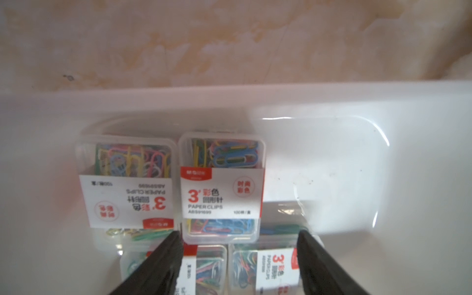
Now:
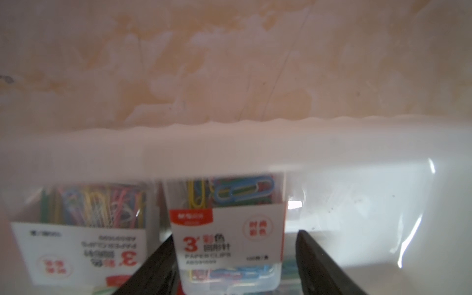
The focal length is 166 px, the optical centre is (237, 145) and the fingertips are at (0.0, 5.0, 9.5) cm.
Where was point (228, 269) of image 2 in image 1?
[219, 220]
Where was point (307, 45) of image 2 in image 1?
[286, 53]
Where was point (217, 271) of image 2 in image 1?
[211, 223]
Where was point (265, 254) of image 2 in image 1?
[248, 209]
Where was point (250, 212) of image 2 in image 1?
[239, 173]
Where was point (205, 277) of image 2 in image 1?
[200, 230]
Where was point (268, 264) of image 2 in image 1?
[250, 219]
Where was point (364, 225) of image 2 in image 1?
[339, 196]
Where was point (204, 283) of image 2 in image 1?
[200, 236]
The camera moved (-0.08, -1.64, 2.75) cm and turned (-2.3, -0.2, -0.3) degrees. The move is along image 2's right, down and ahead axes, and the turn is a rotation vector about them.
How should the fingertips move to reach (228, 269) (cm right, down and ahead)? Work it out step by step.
Match in image 1: (219, 220)
Lens distortion: small
Corrected for the turn = (219, 220) rotated by (2.3, 0.2, 0.3) degrees = (220, 212)
Shift in y = 212 - 269 = -57 px
Pixels from centre = 212 - 145 = 67 px
Depth = (focal length * move down - pixels from centre * move ahead) / shift = (166 * (-1.64) - 67 * 2.75) / (-57) = (-272.24 - 184.25) / (-57) = -456.49 / (-57) = 8.0 cm
Right of the camera: about -0.5 cm
Down from the camera: about 5.6 cm
From the fingertips = (right, down, depth) - fingertips = (-0.5, 5.6, 8.0) - (0.0, 5.0, 9.5) = (-0.5, 0.6, -1.5) cm
Between the fingers? yes
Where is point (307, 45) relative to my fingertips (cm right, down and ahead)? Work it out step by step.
Match in image 1: (286, 53)
Lens distortion: small
Corrected for the turn = (286, 53) rotated by (2.3, 0.2, 0.3) degrees = (288, 44)
Shift in x = 288 - 307 = -19 px
Pixels from centre = 288 - 237 = 51 px
Depth = (focal length * move right - pixels from centre * move ahead) / shift = (166 * (-0.08) - 51 * 2.75) / (-19) = (-13.28 - 140.25) / (-19) = -153.53 / (-19) = 8.1 cm
Right of the camera: about 3.4 cm
Down from the camera: about -4.6 cm
From the fingertips = (right, down, depth) - fingertips = (3.4, -4.6, 8.1) - (0.0, 5.0, 9.5) = (3.4, -9.6, -1.4) cm
Between the fingers? no
